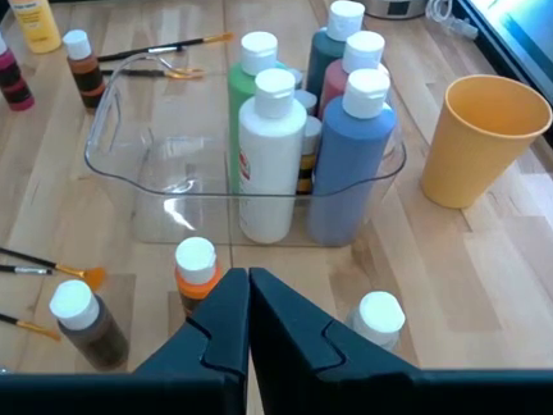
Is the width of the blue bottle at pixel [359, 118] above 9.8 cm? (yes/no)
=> no
